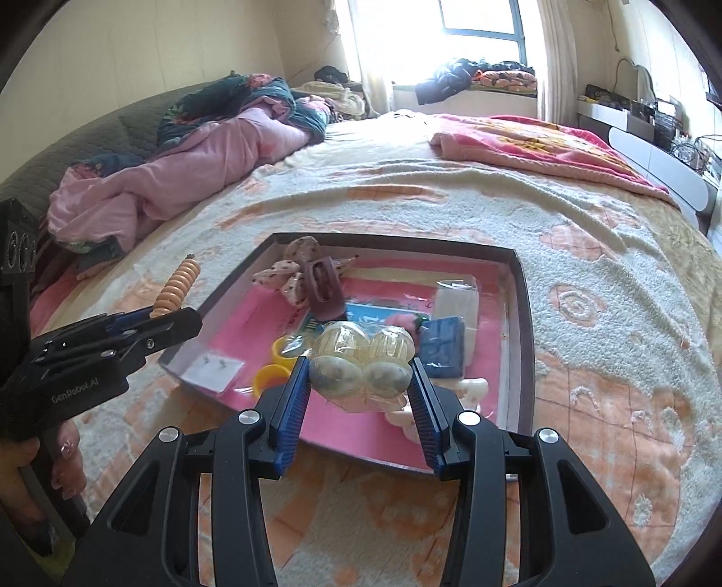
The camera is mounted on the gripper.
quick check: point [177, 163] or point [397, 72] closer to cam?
point [177, 163]
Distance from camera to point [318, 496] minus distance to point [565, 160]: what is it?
roughly -336 mm
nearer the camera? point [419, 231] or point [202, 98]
point [419, 231]
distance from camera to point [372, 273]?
roughly 314 mm
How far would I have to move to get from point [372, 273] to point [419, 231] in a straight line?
roughly 117 mm
